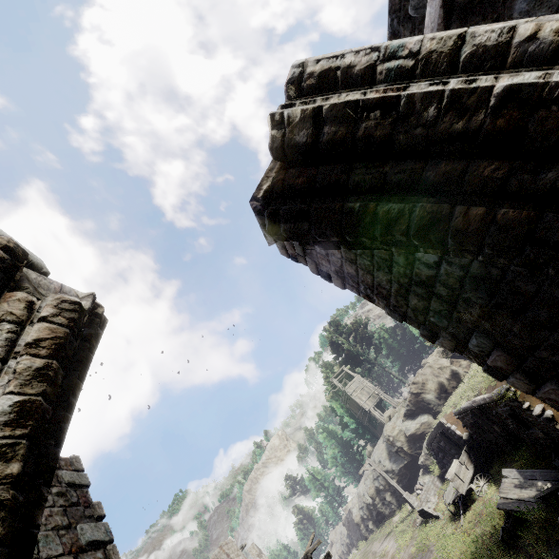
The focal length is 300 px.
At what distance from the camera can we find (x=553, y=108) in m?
1.10

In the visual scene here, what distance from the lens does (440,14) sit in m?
2.57

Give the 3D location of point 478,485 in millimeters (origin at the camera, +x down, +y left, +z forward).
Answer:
(10469, -10215, 15714)

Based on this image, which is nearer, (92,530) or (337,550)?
(92,530)

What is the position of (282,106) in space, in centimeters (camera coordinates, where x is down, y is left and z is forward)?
(-89, -2, 152)

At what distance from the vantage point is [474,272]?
4.43 metres

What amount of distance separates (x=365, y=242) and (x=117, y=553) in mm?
7040

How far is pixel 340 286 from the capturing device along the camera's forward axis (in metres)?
7.94

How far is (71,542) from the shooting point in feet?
16.6

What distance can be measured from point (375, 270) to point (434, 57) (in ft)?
17.1

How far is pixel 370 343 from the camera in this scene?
4650cm

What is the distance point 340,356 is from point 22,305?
49.5 meters

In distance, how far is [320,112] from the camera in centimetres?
142

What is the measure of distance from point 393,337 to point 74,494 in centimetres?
5044

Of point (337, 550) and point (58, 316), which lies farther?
point (337, 550)

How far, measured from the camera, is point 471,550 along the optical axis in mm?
11868

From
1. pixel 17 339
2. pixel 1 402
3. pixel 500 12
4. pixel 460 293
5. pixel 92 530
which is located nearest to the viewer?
pixel 1 402

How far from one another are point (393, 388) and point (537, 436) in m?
60.1

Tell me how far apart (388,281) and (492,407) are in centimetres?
1102

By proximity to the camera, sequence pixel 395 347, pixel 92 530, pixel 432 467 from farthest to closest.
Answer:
1. pixel 395 347
2. pixel 432 467
3. pixel 92 530

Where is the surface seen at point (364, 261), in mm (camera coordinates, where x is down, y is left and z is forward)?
(-386, -1804, 6361)

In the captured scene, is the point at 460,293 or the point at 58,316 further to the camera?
the point at 460,293

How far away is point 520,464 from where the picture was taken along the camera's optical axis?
13139mm
